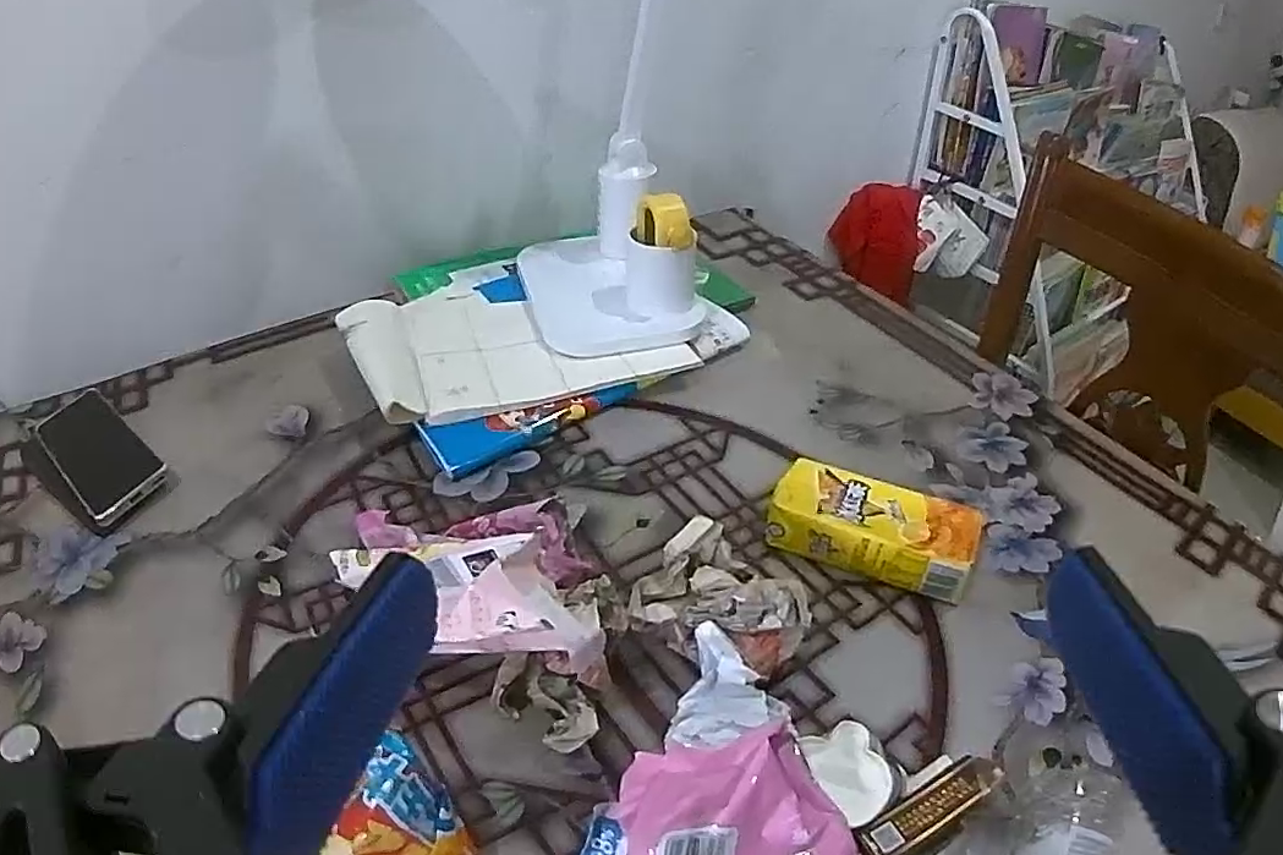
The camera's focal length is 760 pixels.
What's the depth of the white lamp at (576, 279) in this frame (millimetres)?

About 674mm.

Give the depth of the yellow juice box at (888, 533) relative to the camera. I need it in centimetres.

Roughly 45.0cm from the viewpoint.

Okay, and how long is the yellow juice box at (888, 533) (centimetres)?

Approximately 13.2cm.

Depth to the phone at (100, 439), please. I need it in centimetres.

42.8cm.

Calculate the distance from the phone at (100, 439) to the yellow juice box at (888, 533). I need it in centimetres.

Close to 59.7cm.

